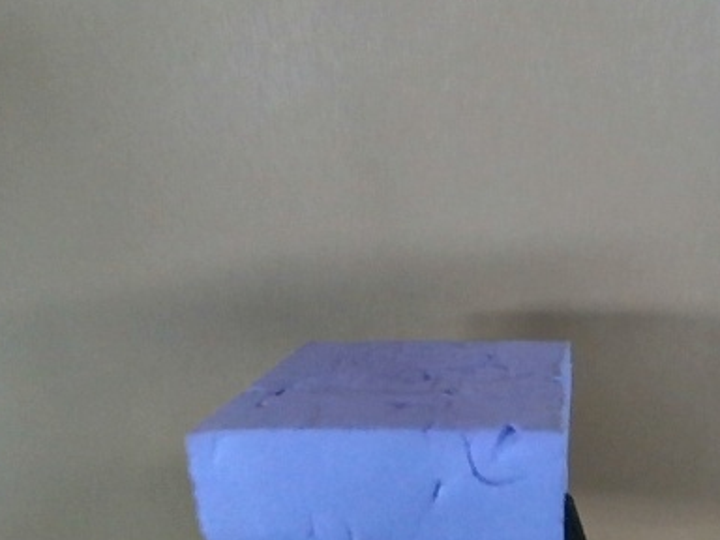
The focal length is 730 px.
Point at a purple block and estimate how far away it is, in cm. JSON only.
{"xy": [383, 482], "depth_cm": 11.1}
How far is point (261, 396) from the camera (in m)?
0.13
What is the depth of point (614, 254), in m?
0.20
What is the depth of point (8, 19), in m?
0.24
